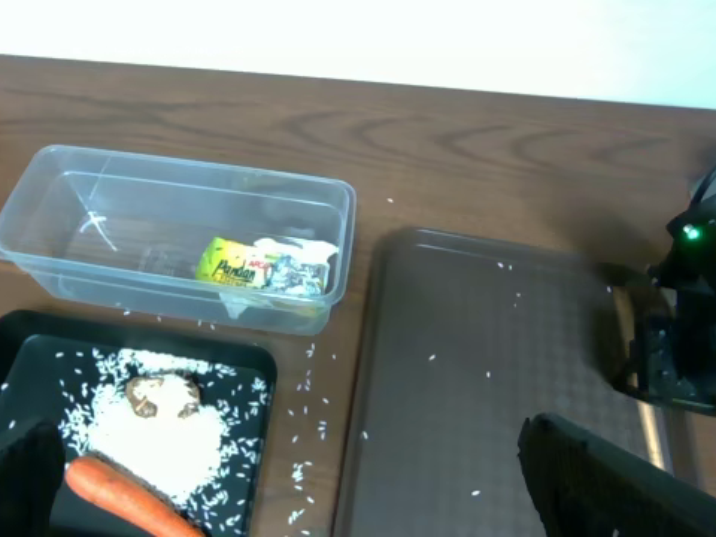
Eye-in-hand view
Q: Along the tool's pointing axis, how far past the tip is the black tray at pixel (431, 476)?
A: Looking down the gripper's axis, the fingertips are behind the black tray at pixel (431, 476) by 227 mm.
Q: Forward distance along the tool axis, fingertips to the carrot at pixel (100, 485)?
A: For the fingertips to be even with the carrot at pixel (100, 485), the arm must advance 204 mm.
Q: Identify whether the carrot at pixel (100, 485) is left or right of the gripper in the image.
A: Horizontally, the carrot at pixel (100, 485) is offset from the gripper to the left.
Q: For alignment with the black tray at pixel (431, 476), how should the TCP move across and up or down in its own frame?
A: The alignment correction needed for the black tray at pixel (431, 476) in the tool frame is 119 mm to the right and 275 mm down.
Q: For the hand to aim right at the carrot at pixel (100, 485), up or down according to its camera?
A: To point straight at the carrot at pixel (100, 485), the robot's hand shifts in its camera picture down.
